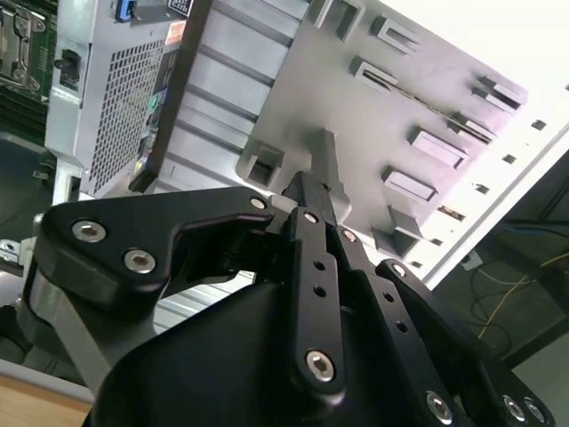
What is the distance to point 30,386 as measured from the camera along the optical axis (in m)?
0.970

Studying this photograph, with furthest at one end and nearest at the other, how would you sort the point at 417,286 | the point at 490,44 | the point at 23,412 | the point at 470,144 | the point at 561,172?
the point at 561,172
the point at 23,412
the point at 470,144
the point at 490,44
the point at 417,286

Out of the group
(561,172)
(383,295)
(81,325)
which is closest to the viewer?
(81,325)

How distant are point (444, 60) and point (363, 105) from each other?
0.079 meters

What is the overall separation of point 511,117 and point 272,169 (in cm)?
23.4

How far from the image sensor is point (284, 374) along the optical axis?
0.208ft

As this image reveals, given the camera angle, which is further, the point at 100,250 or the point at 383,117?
the point at 383,117

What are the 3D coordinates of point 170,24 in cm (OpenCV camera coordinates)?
(-8.6, -14.1, 26.5)

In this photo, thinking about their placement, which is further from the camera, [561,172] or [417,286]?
[561,172]

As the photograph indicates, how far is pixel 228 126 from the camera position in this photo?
14.36 inches

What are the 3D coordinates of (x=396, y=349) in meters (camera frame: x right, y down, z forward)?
(0.025, 0.030, 0.077)

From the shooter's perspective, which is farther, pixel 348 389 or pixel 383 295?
pixel 383 295

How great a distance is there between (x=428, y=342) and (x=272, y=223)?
2.39 inches

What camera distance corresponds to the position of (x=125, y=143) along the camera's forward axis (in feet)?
0.938

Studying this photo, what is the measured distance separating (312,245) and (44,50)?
34.8 cm

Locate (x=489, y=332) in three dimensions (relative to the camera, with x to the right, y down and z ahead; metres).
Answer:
(0.964, 0.568, 1.631)

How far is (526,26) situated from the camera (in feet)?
0.983

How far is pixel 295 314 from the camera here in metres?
0.075

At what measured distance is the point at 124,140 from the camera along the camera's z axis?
0.922ft

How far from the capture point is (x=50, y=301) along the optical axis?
0.247ft

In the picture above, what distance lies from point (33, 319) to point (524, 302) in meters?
1.852

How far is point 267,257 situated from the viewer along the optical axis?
122mm
